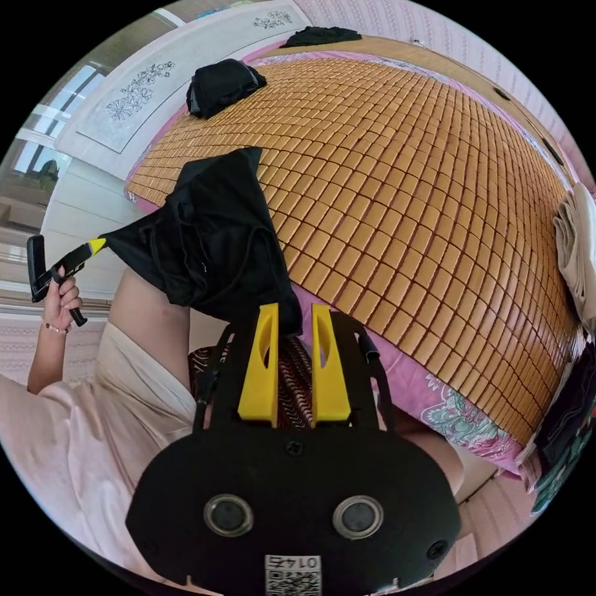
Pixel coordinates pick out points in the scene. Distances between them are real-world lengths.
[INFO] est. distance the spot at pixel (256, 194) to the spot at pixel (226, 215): 64 mm
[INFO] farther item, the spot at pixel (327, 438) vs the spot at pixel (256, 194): the spot at pixel (256, 194)
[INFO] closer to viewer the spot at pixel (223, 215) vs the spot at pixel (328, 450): the spot at pixel (328, 450)
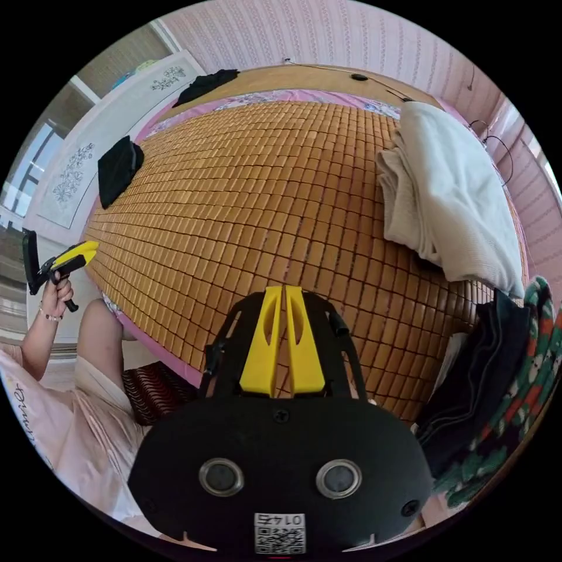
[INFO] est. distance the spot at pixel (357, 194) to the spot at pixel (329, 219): 93 mm
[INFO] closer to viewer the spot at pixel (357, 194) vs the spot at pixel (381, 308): the spot at pixel (381, 308)
